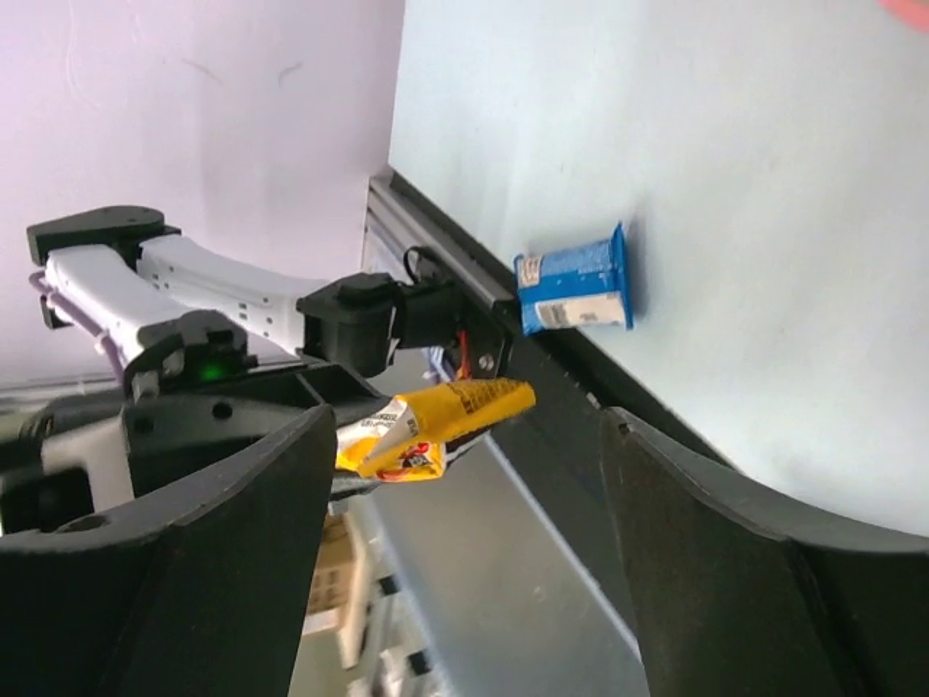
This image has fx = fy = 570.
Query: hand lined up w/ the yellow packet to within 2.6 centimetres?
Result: No.
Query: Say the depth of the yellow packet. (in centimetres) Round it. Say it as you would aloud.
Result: Nineteen centimetres.
